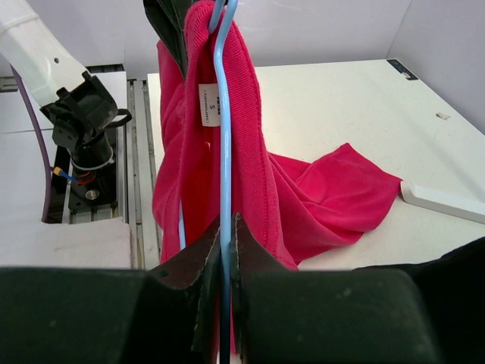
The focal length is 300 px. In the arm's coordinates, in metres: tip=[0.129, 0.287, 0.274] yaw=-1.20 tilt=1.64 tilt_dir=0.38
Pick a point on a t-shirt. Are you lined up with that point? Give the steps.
T-shirt: at (250, 152)
Where the gripper would land if it went straight down: (218, 355)
Gap right in the image ≈ 0.008 m
Gap up in the image ≈ 0.021 m
Image right, in the arm's axes = (cos(yaw), sin(yaw)) = (cos(-1.20), sin(-1.20)) = (0.362, -0.932)
Image up, in the arm's axes = (-sin(yaw), cos(yaw)) = (0.932, 0.362)
Move = gap right × image right + gap up × image up = 0.008 × (0.362, -0.932) + 0.021 × (0.932, 0.362) = (0.022, 0.000) m
Goal = tip + move = (0.129, 0.287) + (0.022, 0.000) = (0.151, 0.287) m
Distance to move = √(0.022² + 0.000²) = 0.022 m
Lined up (within 0.02 m)? 0.022 ≥ 0.02, so no
